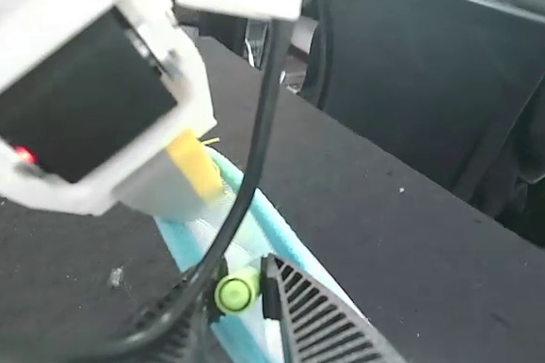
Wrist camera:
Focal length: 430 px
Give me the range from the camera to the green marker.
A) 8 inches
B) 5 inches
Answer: B)
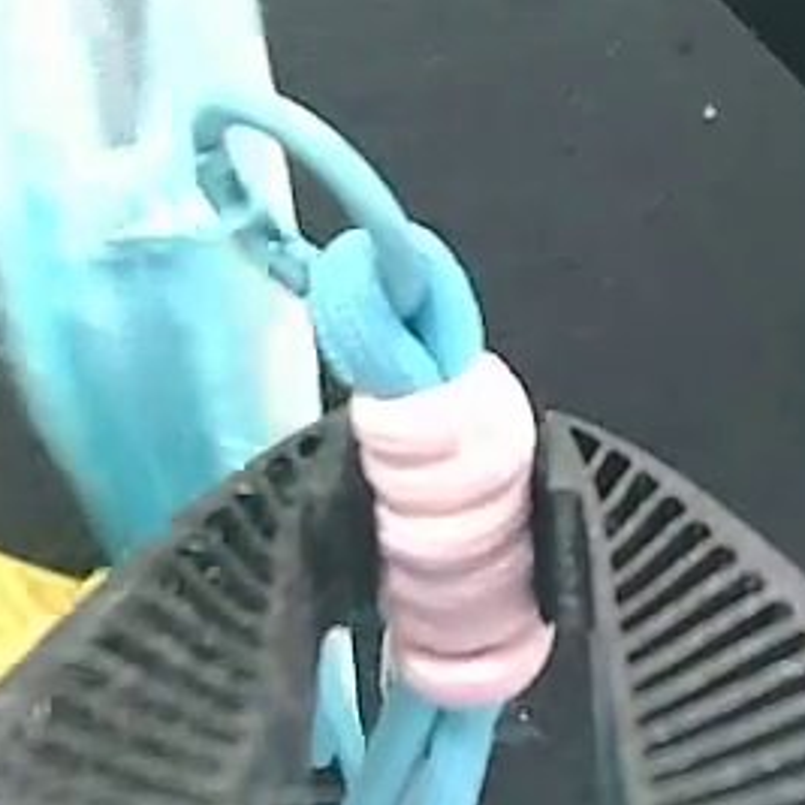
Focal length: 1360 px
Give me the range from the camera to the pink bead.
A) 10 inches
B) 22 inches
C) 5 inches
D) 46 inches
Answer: C)
